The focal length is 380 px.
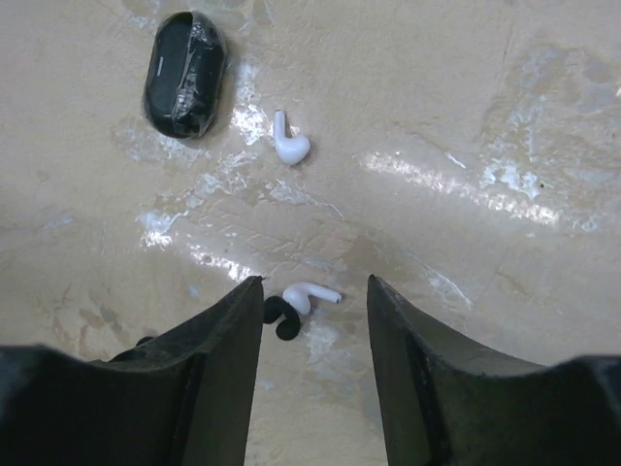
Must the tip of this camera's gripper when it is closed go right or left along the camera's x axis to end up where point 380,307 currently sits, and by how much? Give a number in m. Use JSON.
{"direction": "right", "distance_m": 0.020}

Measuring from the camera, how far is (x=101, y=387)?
0.145 feet

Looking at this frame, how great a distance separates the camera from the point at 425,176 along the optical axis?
0.20m

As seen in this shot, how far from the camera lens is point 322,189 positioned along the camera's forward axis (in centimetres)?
21.4

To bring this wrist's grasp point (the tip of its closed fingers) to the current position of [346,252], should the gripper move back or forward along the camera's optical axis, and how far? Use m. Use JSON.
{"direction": "forward", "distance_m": 0.064}

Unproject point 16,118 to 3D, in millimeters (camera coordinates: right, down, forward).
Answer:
(-196, -78, 245)

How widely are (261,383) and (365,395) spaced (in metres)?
0.06

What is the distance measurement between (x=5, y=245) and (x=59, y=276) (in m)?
0.05

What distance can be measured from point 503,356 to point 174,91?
7.71 inches

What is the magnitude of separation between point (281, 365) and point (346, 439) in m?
0.06

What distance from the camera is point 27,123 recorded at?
244 mm

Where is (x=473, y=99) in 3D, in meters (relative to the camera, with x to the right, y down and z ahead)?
(0.081, -0.073, 0.198)

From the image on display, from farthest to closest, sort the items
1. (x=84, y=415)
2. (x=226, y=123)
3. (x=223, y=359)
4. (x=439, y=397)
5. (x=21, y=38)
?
(x=21, y=38) → (x=226, y=123) → (x=223, y=359) → (x=439, y=397) → (x=84, y=415)

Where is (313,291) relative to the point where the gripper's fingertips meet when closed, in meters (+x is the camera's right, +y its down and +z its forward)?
(-0.001, 0.011, 0.062)

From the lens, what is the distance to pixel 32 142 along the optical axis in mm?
244

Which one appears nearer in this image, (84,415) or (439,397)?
(84,415)

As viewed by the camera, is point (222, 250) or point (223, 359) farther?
point (222, 250)

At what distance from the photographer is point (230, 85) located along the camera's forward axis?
21.9 cm

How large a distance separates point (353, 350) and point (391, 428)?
11.5 cm

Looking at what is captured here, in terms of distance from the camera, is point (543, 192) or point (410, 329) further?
point (543, 192)

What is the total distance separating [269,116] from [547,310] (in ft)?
0.60

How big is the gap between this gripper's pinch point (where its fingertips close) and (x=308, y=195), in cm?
7.8

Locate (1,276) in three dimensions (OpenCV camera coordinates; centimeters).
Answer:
(-21.2, 2.5, 25.3)

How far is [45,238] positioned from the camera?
246 millimetres

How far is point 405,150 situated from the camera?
0.672ft

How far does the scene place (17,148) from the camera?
246mm

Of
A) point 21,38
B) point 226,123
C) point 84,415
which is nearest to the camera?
point 84,415
